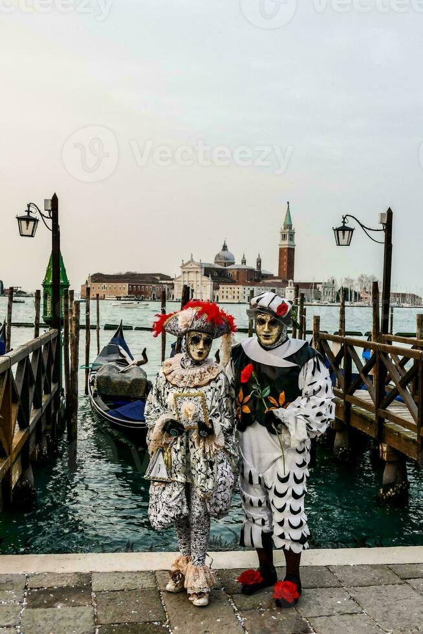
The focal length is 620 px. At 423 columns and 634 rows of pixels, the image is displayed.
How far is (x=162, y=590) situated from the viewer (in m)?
2.88

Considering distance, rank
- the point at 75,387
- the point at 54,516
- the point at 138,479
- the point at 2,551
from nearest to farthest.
1. the point at 2,551
2. the point at 54,516
3. the point at 138,479
4. the point at 75,387

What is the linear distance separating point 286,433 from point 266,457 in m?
0.15

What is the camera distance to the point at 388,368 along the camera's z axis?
5461 mm

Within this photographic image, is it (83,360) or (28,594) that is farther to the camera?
(83,360)

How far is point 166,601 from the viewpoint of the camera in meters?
2.78

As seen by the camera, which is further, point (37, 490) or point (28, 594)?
point (37, 490)

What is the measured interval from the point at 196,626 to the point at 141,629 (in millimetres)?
228

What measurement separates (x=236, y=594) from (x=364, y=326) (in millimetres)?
58881

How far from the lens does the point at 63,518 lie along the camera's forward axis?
534 cm

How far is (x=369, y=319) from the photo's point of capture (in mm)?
76375

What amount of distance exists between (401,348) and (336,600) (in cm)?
291

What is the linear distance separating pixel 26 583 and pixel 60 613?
0.34 m

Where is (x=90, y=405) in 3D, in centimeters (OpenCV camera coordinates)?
(-226, 164, 1157)

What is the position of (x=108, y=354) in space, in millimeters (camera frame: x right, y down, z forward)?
(-2050, 744, 12422)

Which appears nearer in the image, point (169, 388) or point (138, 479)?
point (169, 388)

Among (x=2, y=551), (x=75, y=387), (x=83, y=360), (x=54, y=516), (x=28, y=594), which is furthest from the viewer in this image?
(x=83, y=360)

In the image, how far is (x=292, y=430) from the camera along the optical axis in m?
2.80

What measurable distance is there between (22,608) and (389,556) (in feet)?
6.26

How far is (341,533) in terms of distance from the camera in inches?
200

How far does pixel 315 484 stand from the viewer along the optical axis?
652 cm

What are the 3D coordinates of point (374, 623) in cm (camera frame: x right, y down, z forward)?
(69, 130, 263)

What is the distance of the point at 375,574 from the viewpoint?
10.2 ft
